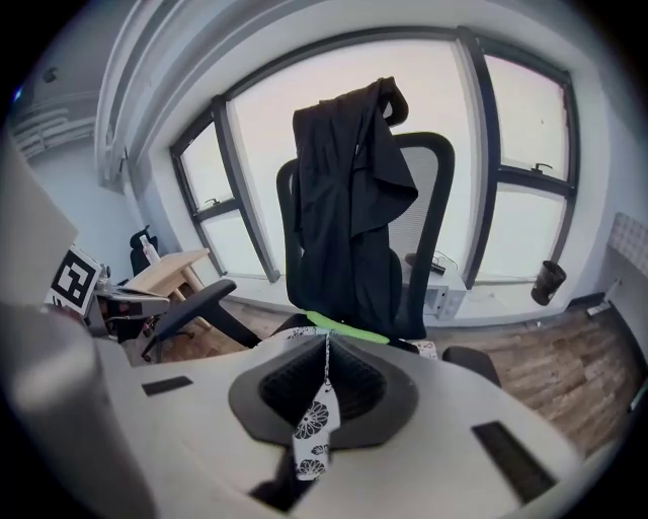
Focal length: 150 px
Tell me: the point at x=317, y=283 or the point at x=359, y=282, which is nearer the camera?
point at x=359, y=282
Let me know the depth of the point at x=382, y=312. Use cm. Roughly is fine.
36
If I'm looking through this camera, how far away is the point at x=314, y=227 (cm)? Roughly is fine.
41
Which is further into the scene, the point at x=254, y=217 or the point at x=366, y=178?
point at x=254, y=217
